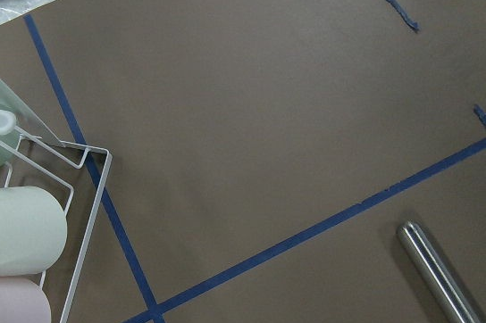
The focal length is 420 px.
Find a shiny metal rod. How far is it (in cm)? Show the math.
Pixel: (459, 310)
Edge pixels: (438, 304), (461, 290)
Size in pixels = sqrt((461 - 438)**2 + (304 - 290)**2) = 27 px
Actual size ~ 2.4 cm
Depth = focal length * actual size / size in pixels = 420 * 2.4 / 27 = 37.3 cm
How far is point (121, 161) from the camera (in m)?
0.451
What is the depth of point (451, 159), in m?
0.428
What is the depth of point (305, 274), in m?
0.405
